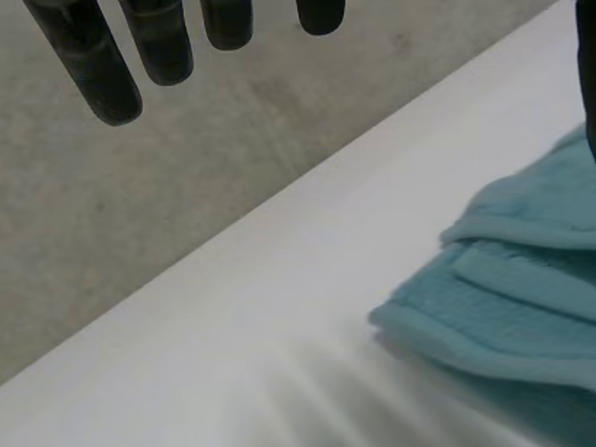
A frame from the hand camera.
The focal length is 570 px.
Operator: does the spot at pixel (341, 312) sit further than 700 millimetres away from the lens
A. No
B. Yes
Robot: A. No
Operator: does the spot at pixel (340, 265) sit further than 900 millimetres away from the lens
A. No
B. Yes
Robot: A. No
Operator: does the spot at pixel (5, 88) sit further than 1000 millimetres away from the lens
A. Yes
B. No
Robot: B. No
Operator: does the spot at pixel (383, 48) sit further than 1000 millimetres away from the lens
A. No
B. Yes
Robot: A. No
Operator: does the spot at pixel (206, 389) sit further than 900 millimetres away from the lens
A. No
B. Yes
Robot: A. No
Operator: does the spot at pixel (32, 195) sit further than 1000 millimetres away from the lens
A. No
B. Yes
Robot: A. No
